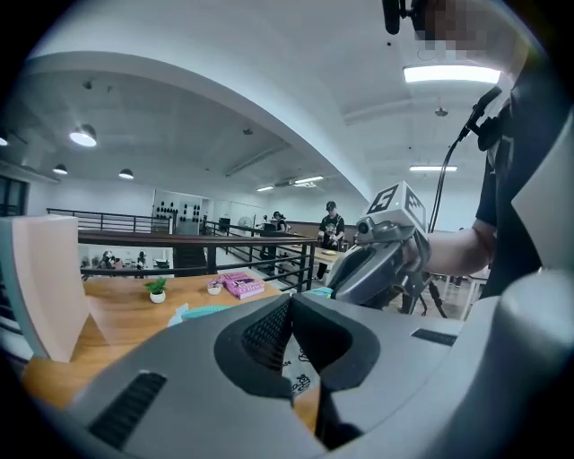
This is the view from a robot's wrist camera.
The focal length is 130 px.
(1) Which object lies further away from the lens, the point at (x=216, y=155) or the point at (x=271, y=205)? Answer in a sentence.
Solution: Comparing the point at (x=216, y=155) with the point at (x=271, y=205), the object at greater depth is the point at (x=271, y=205).
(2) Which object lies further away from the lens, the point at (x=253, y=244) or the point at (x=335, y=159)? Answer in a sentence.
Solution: Comparing the point at (x=253, y=244) with the point at (x=335, y=159), the object at greater depth is the point at (x=335, y=159).
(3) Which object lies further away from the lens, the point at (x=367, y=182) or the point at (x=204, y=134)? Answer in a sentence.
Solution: Comparing the point at (x=367, y=182) with the point at (x=204, y=134), the object at greater depth is the point at (x=367, y=182).
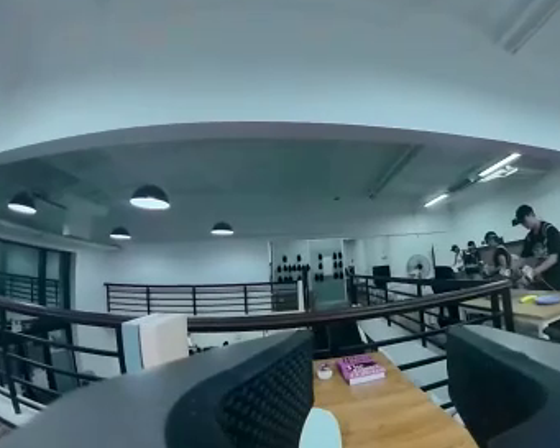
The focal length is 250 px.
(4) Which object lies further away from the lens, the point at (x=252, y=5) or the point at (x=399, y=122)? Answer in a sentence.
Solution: Comparing the point at (x=252, y=5) with the point at (x=399, y=122), the object at greater depth is the point at (x=252, y=5).
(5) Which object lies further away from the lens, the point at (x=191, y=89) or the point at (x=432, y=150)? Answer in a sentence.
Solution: Comparing the point at (x=191, y=89) with the point at (x=432, y=150), the object at greater depth is the point at (x=432, y=150).
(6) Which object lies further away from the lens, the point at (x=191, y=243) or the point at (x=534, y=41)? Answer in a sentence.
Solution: Comparing the point at (x=191, y=243) with the point at (x=534, y=41), the object at greater depth is the point at (x=191, y=243).
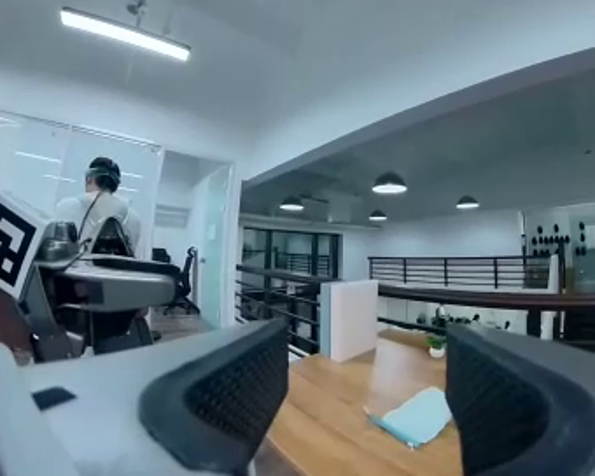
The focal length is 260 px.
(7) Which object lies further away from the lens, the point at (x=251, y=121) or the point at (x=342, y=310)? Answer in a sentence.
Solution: Comparing the point at (x=251, y=121) with the point at (x=342, y=310), the object at greater depth is the point at (x=251, y=121).
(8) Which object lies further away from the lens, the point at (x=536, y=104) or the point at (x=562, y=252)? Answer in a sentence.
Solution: Comparing the point at (x=536, y=104) with the point at (x=562, y=252), the object at greater depth is the point at (x=562, y=252).
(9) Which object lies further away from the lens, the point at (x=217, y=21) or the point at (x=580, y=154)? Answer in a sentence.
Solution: Comparing the point at (x=217, y=21) with the point at (x=580, y=154), the object at greater depth is the point at (x=580, y=154).
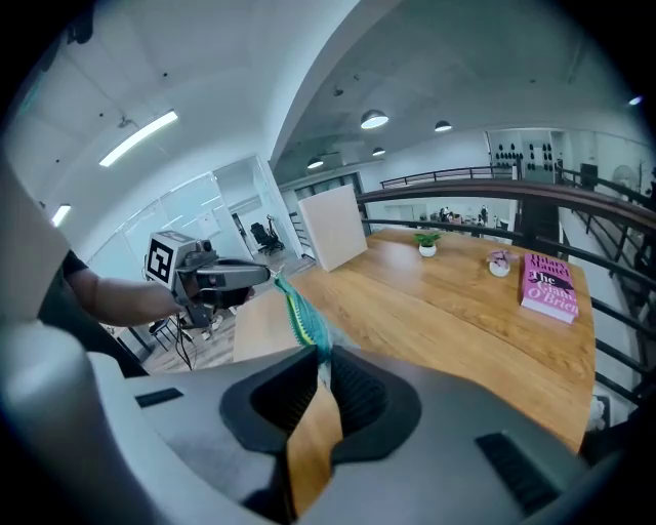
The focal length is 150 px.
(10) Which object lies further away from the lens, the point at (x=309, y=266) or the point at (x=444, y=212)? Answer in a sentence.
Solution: Comparing the point at (x=309, y=266) with the point at (x=444, y=212), the object at greater depth is the point at (x=444, y=212).
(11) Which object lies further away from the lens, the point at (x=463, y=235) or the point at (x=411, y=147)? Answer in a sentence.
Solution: Comparing the point at (x=463, y=235) with the point at (x=411, y=147), the object at greater depth is the point at (x=411, y=147).
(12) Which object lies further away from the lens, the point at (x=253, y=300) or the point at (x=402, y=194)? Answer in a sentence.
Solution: Comparing the point at (x=253, y=300) with the point at (x=402, y=194), the object at greater depth is the point at (x=402, y=194).
